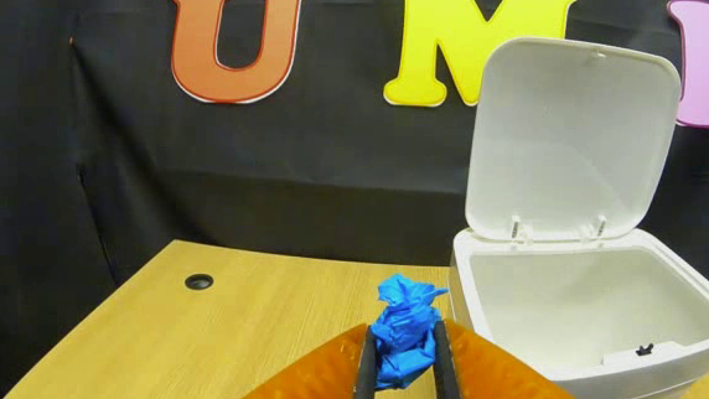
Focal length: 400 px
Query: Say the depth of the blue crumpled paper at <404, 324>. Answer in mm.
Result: 148 millimetres
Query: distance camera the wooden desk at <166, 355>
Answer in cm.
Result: 52.9 centimetres
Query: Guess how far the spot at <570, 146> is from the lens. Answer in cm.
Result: 28.9 centimetres
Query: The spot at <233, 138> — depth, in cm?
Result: 74.2 centimetres
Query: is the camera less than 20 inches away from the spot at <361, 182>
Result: nope
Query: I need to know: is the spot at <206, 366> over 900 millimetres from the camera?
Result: nope
